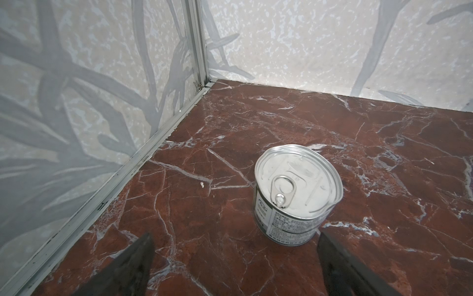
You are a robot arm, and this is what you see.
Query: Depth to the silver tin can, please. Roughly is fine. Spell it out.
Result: Fifteen centimetres.
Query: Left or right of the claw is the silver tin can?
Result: Right.
